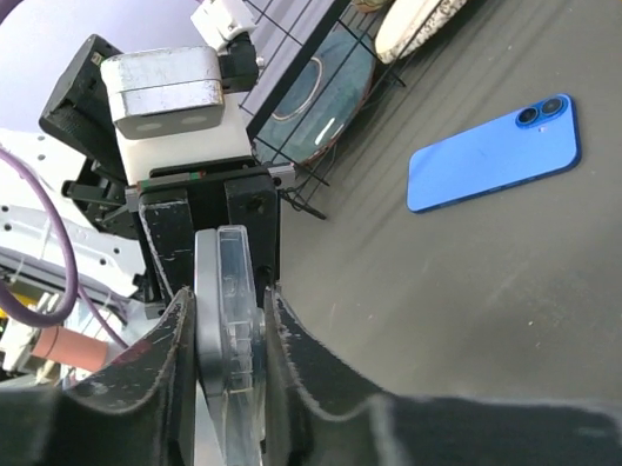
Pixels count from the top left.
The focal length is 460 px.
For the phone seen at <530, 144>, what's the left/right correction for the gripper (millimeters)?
234 millimeters right
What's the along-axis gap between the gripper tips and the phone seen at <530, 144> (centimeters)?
About 21.2 centimeters
